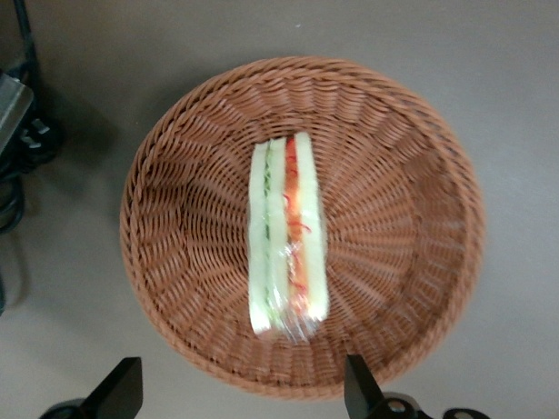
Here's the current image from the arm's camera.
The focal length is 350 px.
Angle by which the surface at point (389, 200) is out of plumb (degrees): 84
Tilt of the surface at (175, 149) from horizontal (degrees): 65
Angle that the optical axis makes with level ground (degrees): 75
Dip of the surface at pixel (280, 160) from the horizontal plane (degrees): 51
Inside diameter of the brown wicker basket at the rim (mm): 273
